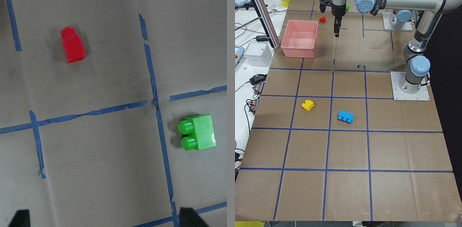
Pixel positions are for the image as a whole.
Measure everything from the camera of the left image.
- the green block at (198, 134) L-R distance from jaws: right: 19.9 cm
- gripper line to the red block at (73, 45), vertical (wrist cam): up: 16.8 cm
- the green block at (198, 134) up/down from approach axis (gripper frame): up: 0.9 cm
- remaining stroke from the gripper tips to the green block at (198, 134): 30.2 cm
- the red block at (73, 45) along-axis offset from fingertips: 28.1 cm
